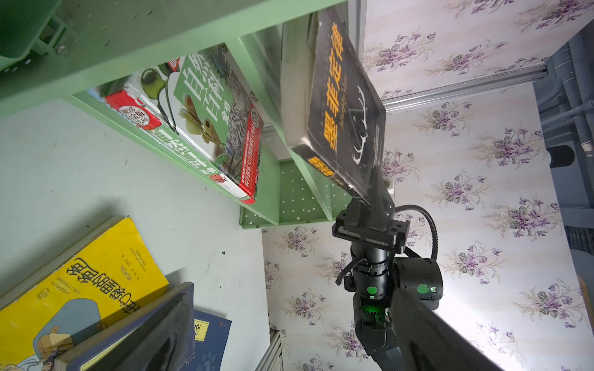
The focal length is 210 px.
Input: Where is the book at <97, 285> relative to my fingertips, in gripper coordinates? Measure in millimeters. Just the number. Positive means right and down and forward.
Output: [-242, 134, 114]
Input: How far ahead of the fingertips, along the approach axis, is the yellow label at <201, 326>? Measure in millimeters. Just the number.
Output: 186
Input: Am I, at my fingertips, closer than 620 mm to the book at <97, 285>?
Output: Yes.
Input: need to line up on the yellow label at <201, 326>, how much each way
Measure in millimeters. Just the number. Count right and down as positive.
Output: [-183, 337]
